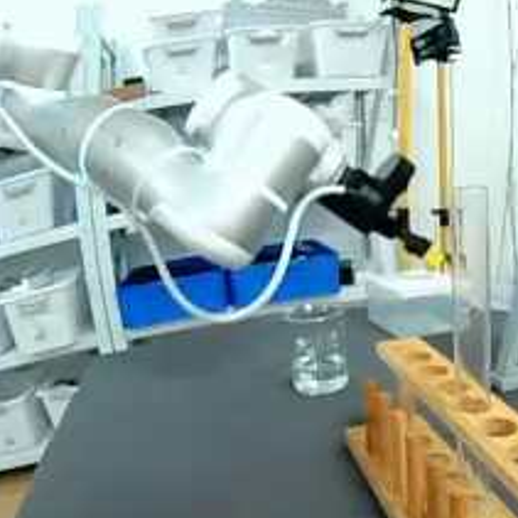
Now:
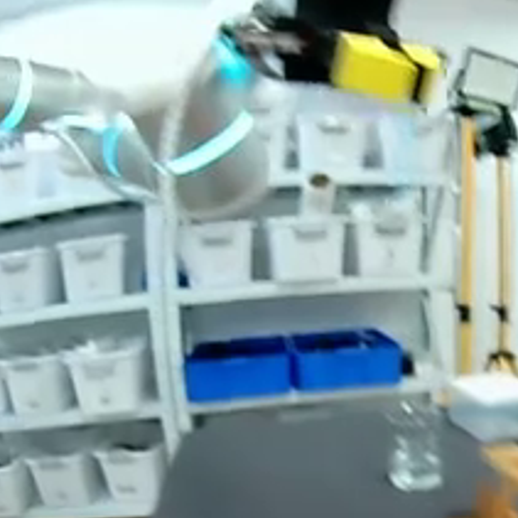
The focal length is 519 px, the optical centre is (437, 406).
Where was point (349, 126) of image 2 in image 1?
[281, 36]
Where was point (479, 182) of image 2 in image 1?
[417, 85]
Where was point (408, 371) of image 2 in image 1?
[348, 281]
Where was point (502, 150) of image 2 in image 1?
[443, 55]
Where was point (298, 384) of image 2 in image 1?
[233, 301]
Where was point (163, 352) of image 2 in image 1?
[96, 280]
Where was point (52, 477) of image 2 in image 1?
out of view
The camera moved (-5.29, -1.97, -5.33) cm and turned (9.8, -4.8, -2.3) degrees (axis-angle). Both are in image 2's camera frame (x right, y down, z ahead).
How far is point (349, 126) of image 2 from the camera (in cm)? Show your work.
Same point in image 1: (281, 36)
Lens distortion: too large to triangulate
Depth ~ 179.9 cm
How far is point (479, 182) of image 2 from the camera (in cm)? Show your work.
Same point in image 1: (417, 85)
Lens distortion: too large to triangulate
Depth ~ 246.3 cm
